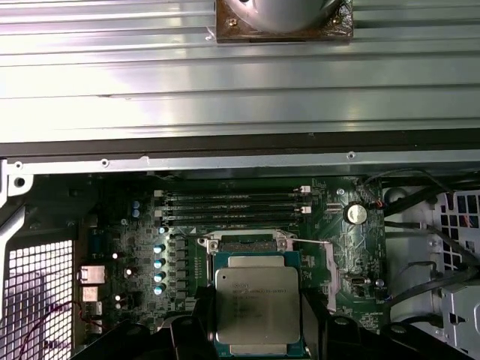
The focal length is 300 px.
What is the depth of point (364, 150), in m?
0.164
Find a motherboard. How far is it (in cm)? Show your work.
Location: (175, 236)
Edges: (82, 267), (385, 266)
Apparent span = sqrt((385 - 82)^2 + (267 - 266)^2) = 303 px
Physical span ≈ 30.0 cm
Depth = focal length * physical span / apparent span = 300 * 30.0 / 303 = 29.7 cm
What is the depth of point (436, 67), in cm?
34.1
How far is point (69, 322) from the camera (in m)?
0.267
